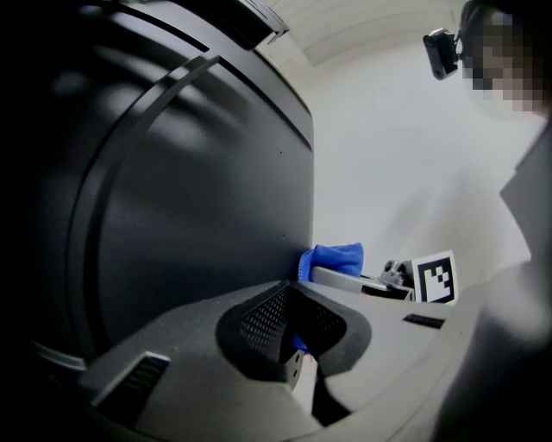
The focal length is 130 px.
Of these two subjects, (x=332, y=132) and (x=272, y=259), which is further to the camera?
(x=332, y=132)

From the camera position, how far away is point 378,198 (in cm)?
36.9

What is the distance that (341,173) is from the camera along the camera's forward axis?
457 mm

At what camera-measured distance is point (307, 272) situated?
0.536 ft

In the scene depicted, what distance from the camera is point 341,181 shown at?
1.496ft

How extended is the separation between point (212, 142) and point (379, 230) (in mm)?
480

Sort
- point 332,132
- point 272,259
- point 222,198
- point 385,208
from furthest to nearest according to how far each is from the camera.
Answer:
point 332,132 > point 385,208 > point 272,259 > point 222,198

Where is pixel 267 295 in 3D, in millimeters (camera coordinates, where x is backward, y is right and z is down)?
(-80, -8, 52)

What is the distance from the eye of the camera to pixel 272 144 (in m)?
0.160

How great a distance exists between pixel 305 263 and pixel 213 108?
20.6 centimetres

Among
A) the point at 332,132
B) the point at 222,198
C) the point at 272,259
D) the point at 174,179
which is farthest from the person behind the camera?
the point at 332,132

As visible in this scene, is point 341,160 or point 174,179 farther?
point 341,160

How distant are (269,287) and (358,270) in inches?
5.23

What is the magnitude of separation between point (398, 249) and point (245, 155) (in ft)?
1.604

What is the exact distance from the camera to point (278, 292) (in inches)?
3.50

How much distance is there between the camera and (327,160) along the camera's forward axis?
1.642 feet

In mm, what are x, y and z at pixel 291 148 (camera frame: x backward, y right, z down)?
(-198, 20, -117)

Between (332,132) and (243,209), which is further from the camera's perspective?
(332,132)

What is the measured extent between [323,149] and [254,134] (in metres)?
0.483

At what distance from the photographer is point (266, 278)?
0.143 metres

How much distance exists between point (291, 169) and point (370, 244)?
380mm

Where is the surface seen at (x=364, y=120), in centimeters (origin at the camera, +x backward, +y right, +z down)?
(-39.3, 34.2, -39.8)

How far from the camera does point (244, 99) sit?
125mm
